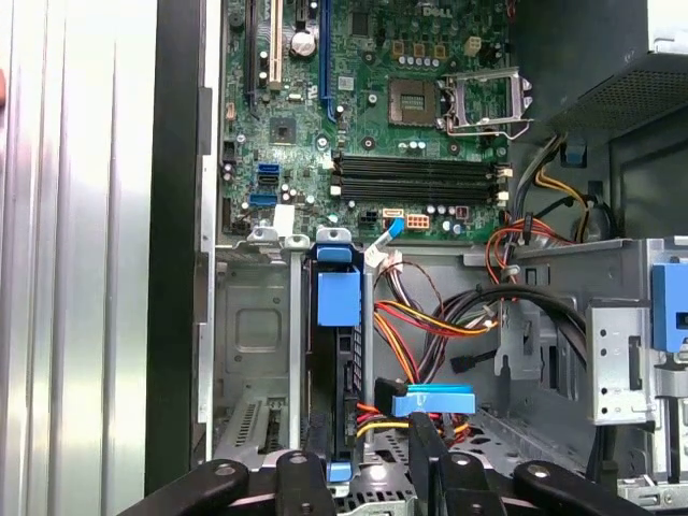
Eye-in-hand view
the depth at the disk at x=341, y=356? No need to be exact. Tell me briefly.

8in, roughly.

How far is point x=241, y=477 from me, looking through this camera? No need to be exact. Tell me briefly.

Somewhere near 4in.

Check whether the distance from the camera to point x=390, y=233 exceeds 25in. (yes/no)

no

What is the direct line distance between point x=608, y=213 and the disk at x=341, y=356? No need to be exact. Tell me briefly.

Roughly 12in in a straight line.

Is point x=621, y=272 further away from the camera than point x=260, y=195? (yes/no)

no

